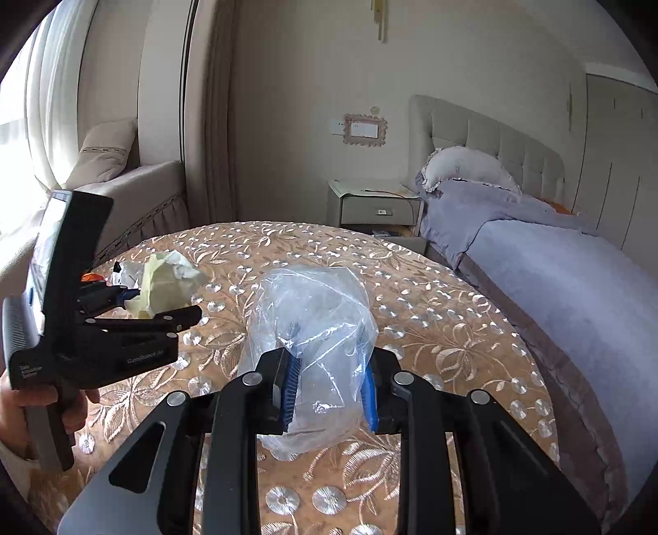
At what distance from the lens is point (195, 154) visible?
0.86 metres

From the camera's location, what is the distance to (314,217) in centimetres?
161.8

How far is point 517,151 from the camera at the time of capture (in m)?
1.44

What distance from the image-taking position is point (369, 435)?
0.18 meters

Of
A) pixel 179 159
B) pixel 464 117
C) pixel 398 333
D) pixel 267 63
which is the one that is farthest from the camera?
pixel 464 117

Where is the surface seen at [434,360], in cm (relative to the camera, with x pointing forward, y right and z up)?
(25.3, 11.8, -10.1)

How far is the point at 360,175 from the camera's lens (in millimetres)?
1525

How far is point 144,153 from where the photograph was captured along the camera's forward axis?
0.86m

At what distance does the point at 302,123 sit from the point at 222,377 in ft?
4.78

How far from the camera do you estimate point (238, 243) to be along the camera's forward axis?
467 millimetres

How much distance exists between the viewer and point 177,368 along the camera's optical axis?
0.22m

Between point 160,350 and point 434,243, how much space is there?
127.2 cm

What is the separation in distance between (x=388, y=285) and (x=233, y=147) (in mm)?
1324

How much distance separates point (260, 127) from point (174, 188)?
682mm

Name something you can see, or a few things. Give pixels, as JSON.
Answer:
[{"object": "clear plastic bag", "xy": [317, 313]}, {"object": "cushioned window seat", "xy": [136, 194]}]

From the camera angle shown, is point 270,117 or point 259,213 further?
point 259,213

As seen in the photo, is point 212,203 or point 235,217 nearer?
point 212,203

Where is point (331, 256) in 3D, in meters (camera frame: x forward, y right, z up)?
(0.444, 0.004, 0.024)
